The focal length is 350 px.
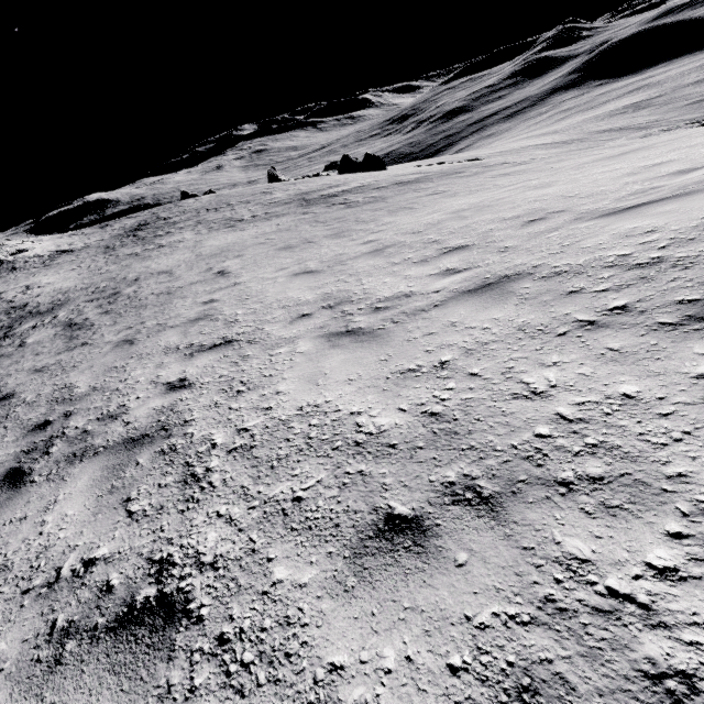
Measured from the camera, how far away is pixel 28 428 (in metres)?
5.25

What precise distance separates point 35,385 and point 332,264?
21.4ft

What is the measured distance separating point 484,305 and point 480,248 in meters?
2.39

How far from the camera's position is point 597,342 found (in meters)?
2.38

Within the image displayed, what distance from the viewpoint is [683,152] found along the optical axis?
657 centimetres

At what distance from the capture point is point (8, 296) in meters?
23.7

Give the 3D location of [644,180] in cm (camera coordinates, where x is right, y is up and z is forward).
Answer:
(473, 277, 570)

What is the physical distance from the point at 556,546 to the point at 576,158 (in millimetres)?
14453

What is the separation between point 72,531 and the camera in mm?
2736

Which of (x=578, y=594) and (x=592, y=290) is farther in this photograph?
(x=592, y=290)

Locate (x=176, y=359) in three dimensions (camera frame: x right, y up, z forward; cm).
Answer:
(-282, -11, 566)

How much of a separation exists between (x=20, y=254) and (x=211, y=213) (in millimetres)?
29758

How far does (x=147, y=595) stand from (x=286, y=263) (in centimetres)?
866

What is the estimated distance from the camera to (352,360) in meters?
3.56

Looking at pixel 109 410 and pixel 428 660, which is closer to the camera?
pixel 428 660

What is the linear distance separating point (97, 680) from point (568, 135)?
227ft

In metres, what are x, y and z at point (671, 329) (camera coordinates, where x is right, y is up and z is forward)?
(2.00, 0.14, 2.20)

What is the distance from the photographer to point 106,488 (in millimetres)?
3096

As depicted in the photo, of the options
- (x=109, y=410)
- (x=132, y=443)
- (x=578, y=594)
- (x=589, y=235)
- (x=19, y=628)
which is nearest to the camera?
(x=578, y=594)

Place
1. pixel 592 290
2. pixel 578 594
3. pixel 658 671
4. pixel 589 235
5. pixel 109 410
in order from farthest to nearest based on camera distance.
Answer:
pixel 109 410, pixel 589 235, pixel 592 290, pixel 578 594, pixel 658 671

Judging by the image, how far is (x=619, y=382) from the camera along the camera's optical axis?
200cm

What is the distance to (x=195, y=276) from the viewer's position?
12.0 meters

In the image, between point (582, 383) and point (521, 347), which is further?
point (521, 347)
